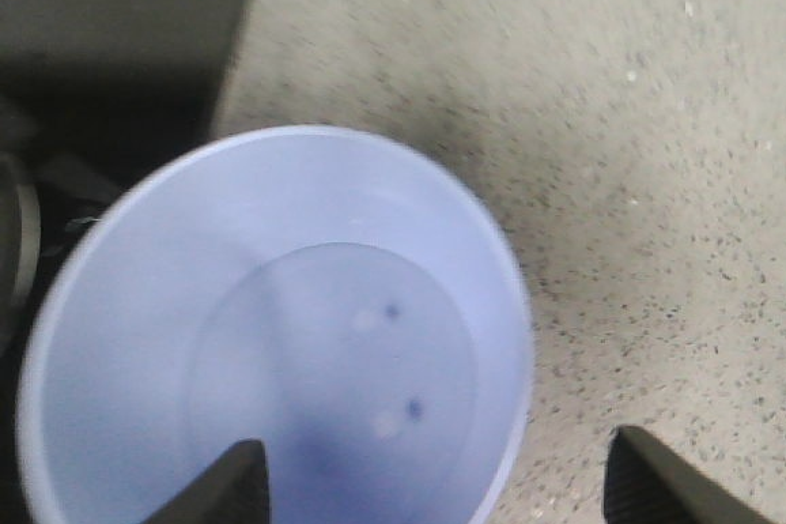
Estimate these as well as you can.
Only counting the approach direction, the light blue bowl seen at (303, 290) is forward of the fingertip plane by 5.4 in.
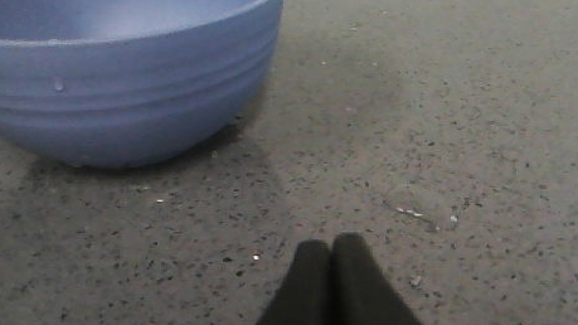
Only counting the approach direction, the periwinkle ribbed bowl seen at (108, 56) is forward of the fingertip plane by 3.9 in.
